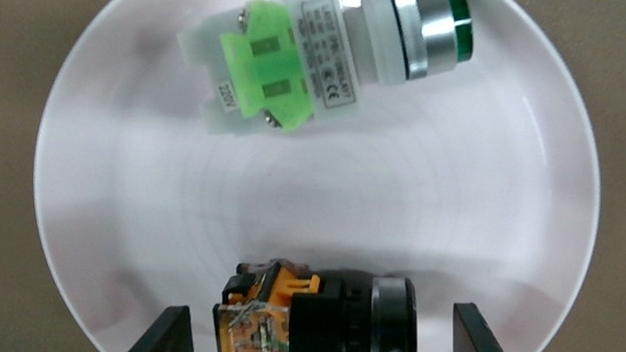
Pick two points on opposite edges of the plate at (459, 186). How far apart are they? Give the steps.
Real span ≈ 17.8 cm
Edge pixels: (34, 173), (597, 173)
Span in the image = 597 - 34 = 563 px
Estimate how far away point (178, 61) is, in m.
0.147
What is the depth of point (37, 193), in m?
0.141
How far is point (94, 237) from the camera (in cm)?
15.7
